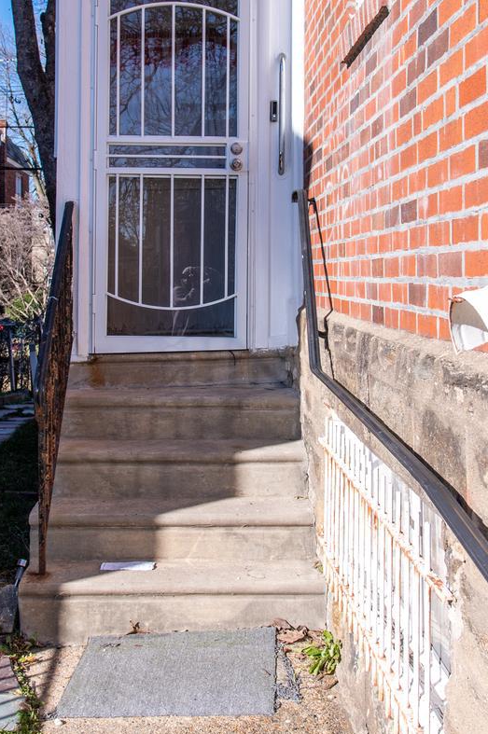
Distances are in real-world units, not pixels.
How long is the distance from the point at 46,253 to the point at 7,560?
1593cm

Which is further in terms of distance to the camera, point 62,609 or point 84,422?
point 84,422

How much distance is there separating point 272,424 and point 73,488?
3.65ft

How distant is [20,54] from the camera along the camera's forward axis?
758cm

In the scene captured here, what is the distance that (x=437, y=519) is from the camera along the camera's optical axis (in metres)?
2.09

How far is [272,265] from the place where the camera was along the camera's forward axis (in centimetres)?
537

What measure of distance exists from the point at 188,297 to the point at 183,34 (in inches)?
64.5

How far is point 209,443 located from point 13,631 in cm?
136

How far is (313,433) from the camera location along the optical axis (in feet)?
13.8

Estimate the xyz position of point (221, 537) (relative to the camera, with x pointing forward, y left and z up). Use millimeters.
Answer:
(4073, 106, -798)

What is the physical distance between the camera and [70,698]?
329 centimetres

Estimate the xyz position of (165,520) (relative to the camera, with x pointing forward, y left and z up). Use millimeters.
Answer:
(4107, 372, -726)

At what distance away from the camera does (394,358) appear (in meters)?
2.58

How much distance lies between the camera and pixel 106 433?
4725 mm

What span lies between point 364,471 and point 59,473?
1989 millimetres

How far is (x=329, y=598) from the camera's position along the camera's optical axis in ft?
12.1

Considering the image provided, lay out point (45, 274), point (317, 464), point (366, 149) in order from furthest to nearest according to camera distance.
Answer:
1. point (45, 274)
2. point (317, 464)
3. point (366, 149)

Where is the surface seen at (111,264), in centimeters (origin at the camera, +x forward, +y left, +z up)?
(538, 83, 64)

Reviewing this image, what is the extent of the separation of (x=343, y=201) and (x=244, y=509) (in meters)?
1.53

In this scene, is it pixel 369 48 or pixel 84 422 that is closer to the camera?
pixel 369 48

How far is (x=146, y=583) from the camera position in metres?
3.84

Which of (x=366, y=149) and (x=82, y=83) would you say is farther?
(x=82, y=83)

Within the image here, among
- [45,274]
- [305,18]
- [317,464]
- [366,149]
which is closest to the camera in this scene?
[366,149]
